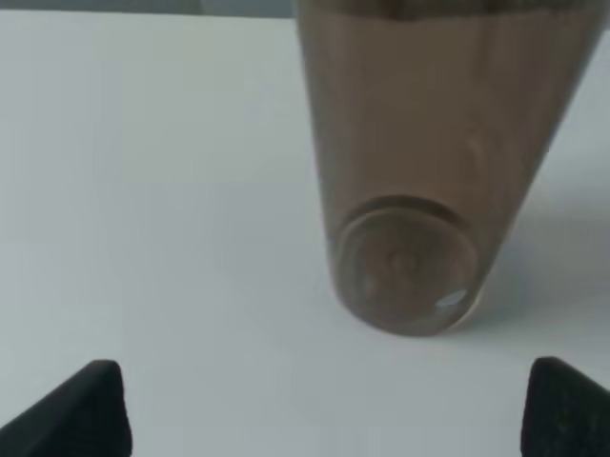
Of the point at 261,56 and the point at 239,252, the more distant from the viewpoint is the point at 261,56.
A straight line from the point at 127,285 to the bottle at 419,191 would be 0.172 meters long.
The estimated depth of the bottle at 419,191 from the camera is 0.192 meters.
